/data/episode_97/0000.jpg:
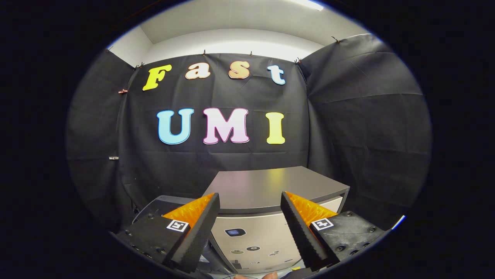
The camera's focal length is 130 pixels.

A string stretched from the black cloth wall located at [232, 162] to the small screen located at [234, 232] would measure 70.3cm.
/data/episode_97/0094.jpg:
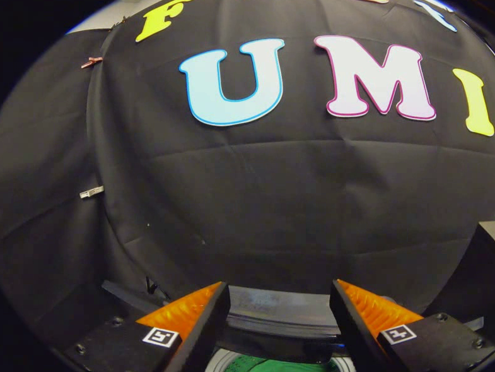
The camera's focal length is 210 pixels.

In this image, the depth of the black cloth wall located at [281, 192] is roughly 55.9cm.
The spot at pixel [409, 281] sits 50.8cm from the camera.
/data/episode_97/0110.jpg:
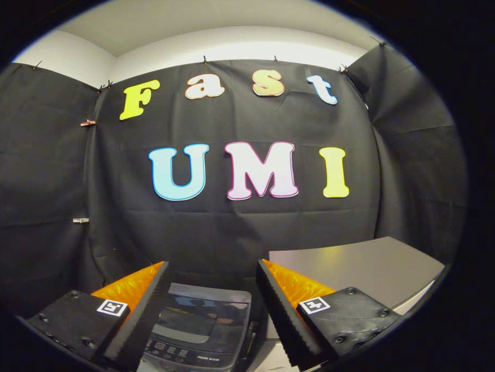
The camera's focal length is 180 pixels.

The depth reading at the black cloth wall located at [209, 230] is 79.6cm.
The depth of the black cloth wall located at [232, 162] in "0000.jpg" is 91.8cm.
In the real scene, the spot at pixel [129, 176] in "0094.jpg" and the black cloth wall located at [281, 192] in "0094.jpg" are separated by 55.5cm, point to point.
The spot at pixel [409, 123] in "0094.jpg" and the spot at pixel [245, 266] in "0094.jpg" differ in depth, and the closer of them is the spot at pixel [409, 123] in "0094.jpg".
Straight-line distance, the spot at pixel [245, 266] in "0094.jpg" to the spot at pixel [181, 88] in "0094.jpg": 70.0cm.
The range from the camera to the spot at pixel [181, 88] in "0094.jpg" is 56.1cm.
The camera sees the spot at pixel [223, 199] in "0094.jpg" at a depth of 60.8cm.
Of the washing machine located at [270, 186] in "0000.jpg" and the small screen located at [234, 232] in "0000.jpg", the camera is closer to the small screen.
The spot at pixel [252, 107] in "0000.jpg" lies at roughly 98.2cm from the camera.
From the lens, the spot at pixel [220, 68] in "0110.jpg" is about 91.6cm away.
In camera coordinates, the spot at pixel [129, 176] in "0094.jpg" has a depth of 68.7cm.
